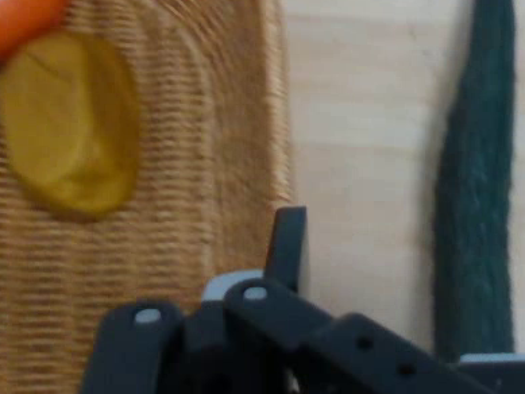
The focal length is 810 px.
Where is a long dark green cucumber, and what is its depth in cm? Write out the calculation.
Location: (474, 321)
Edge pixels: (439, 165), (511, 165)
Size in pixels = 511 - 439 = 72 px
Real size ≈ 3.3 cm
Depth = focal length * real size / size in pixels = 810 * 3.3 / 72 = 37.1 cm
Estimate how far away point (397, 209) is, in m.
0.397
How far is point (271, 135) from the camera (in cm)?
33.2
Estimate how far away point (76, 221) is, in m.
0.393
